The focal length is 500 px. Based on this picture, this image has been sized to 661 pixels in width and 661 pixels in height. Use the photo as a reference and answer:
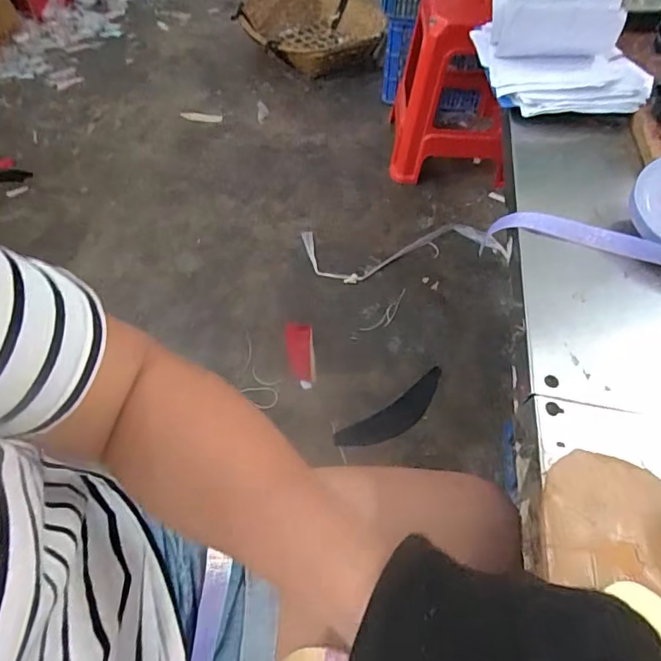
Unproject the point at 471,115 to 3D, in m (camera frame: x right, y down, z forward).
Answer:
(0.526, -0.812, 1.775)

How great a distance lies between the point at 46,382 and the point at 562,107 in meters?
0.568

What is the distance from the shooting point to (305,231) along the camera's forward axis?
1431mm

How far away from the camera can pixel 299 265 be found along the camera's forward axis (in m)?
1.378

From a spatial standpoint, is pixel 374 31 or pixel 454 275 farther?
pixel 374 31

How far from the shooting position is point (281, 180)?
1520 mm

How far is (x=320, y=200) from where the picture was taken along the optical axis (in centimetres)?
148.8

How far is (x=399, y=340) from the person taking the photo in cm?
123.4

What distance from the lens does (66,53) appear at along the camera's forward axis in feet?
6.555

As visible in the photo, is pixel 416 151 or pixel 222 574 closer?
pixel 222 574

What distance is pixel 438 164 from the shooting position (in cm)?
151.0

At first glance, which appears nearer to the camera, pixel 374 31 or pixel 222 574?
pixel 222 574

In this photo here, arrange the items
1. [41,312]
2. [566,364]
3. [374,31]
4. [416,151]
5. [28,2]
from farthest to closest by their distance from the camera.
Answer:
[28,2] → [374,31] → [416,151] → [566,364] → [41,312]

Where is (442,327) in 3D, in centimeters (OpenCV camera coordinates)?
(27.7, -1.6, 124.1)

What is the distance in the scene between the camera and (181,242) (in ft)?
4.726

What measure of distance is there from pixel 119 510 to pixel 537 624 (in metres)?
0.310

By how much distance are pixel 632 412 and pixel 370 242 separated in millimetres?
1094

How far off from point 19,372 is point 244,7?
2213 millimetres

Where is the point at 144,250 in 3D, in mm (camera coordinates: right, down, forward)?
(-553, -248, 1478)

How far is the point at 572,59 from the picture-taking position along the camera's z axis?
58.8 cm

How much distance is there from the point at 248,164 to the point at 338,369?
78.1cm

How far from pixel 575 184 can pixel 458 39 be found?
828mm

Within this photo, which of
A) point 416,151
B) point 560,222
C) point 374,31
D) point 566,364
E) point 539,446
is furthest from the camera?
point 374,31
